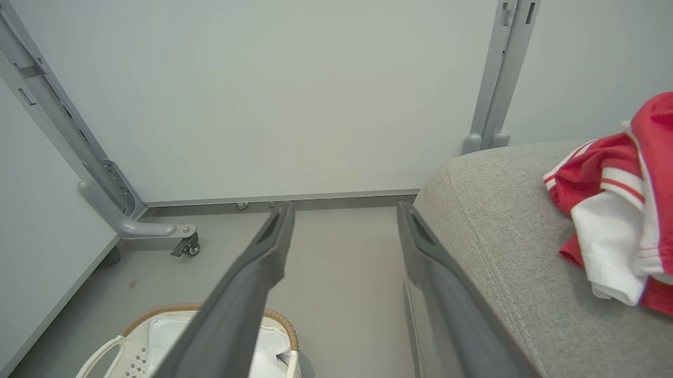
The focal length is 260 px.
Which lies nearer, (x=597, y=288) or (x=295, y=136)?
(x=597, y=288)

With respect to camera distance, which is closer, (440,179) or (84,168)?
(440,179)

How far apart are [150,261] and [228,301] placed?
822 mm

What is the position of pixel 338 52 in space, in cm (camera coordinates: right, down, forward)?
(0.5, -27.3, 51.2)

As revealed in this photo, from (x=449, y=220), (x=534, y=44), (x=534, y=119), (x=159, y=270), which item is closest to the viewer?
(x=449, y=220)

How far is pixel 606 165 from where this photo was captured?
18.3cm

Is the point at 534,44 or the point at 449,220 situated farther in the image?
the point at 534,44

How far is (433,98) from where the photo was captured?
0.562 m

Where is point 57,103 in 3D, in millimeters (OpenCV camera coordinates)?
(-637, -195, 552)

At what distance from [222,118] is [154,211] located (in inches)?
20.05

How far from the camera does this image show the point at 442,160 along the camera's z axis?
656 mm

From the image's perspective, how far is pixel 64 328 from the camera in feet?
1.847

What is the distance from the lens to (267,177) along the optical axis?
2.321 feet

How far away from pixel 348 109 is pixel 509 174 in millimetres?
371

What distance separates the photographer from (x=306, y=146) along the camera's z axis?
64.5cm

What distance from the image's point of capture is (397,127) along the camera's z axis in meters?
0.606

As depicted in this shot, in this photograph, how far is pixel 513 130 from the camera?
600 mm

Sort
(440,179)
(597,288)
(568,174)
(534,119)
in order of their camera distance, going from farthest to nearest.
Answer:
(534,119), (440,179), (568,174), (597,288)

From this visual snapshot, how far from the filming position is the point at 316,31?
1.610 ft

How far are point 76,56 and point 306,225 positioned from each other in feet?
2.164

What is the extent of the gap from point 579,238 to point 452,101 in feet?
1.474

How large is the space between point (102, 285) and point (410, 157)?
0.872m

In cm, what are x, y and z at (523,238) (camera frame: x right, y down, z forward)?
(17.2, 4.5, 23.2)
